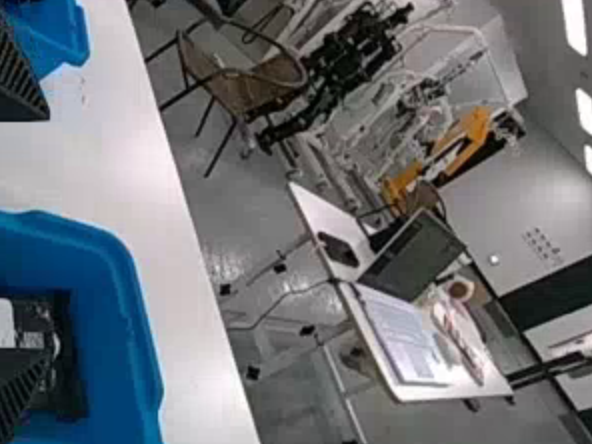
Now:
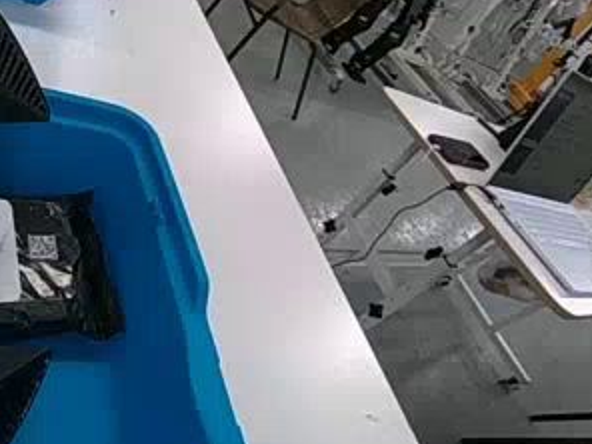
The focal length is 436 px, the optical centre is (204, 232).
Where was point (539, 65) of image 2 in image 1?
[407, 170]
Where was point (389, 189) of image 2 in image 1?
[280, 268]
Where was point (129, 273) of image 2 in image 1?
[94, 367]
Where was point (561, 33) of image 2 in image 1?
[424, 149]
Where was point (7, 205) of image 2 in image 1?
[8, 305]
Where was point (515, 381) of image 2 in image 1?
[355, 442]
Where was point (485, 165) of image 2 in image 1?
[356, 263]
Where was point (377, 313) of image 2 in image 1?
[253, 374]
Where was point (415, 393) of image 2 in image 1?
out of view
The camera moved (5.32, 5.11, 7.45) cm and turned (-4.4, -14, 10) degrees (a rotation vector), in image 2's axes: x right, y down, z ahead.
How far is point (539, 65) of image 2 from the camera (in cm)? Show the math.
In image 1: (407, 170)
Lens distortion: small
Without the rotation = (407, 170) rotated by (4.4, 14, -10) degrees = (541, 71)
Shift in y = 71 - 65 = 6 px, too small to triangulate
Depth by eye ≈ 507.7 cm
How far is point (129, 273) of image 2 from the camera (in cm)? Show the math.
In image 1: (94, 367)
Lens distortion: small
Without the rotation = (94, 367) rotated by (4.4, 14, -10) degrees = (224, 335)
Shift in x = 224 - 129 = 95 px
Pixels from centre = 224 - 204 = 20 px
Depth = (focal length · move right - pixels from centre · move ahead) / shift = (436 · 5.32 - 20 · 7.45) / 95 = (2319.52 - 149) / 95 = 2170.52 / 95 = 22.8 cm
